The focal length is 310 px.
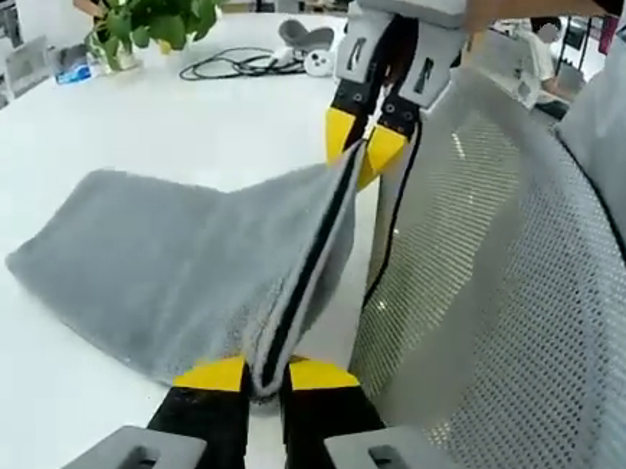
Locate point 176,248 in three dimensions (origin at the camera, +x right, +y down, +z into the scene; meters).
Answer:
(-0.118, 0.013, 0.246)

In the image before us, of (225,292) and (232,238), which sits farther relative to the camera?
(232,238)

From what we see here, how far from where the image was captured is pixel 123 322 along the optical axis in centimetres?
19.6

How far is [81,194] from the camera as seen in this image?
27.3 cm

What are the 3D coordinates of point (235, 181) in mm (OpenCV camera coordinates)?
(-89, -60, 341)

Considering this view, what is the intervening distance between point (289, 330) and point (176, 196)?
0.753ft

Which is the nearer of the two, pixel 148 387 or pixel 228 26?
pixel 148 387

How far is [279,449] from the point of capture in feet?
0.543

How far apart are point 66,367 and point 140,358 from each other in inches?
3.07

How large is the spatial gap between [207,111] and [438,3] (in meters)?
0.433

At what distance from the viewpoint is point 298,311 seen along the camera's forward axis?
0.114 metres

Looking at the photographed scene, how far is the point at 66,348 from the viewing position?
182 millimetres

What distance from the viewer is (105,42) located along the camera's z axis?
51.5 cm

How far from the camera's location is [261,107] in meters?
0.484

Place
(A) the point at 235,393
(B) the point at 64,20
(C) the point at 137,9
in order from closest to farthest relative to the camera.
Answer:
(A) the point at 235,393, (C) the point at 137,9, (B) the point at 64,20

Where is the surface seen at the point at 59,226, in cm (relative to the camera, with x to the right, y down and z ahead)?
(-26.8, -0.5, 24.4)

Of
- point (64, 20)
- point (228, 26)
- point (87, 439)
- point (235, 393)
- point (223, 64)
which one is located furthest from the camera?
point (64, 20)

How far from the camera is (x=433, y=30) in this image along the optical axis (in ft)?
0.504

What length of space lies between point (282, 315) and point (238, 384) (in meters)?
0.033

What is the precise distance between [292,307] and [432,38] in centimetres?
18.0

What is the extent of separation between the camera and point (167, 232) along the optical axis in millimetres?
256

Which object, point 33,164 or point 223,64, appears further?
point 223,64

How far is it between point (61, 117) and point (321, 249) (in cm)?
69.9
